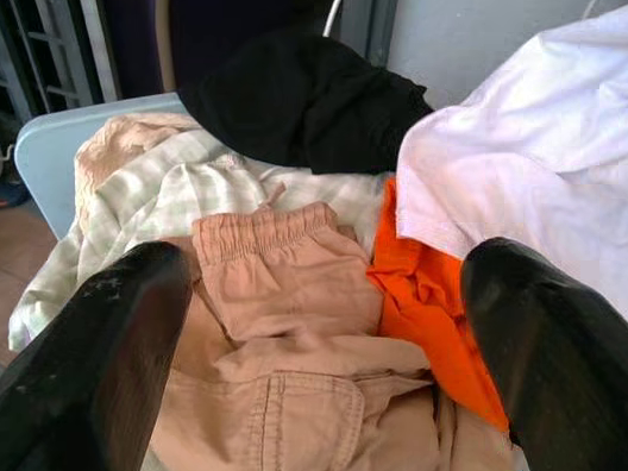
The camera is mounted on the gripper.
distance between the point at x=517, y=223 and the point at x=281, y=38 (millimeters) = 278
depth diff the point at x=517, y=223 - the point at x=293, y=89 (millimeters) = -140
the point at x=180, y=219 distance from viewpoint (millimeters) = 370
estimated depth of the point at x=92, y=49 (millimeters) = 1153
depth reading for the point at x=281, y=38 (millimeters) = 438
